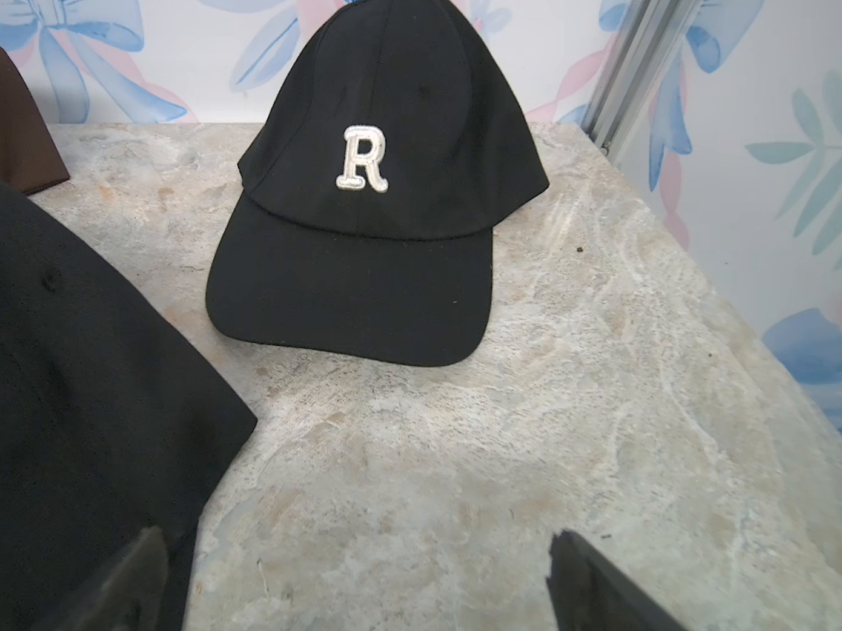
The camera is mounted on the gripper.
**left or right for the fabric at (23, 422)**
left

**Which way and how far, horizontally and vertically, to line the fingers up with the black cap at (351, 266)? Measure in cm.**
left: 0.9, up: 1.2

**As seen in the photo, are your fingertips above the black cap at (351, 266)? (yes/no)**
No.

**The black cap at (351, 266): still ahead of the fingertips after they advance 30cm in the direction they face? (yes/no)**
No.

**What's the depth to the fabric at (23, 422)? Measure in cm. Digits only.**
14.4

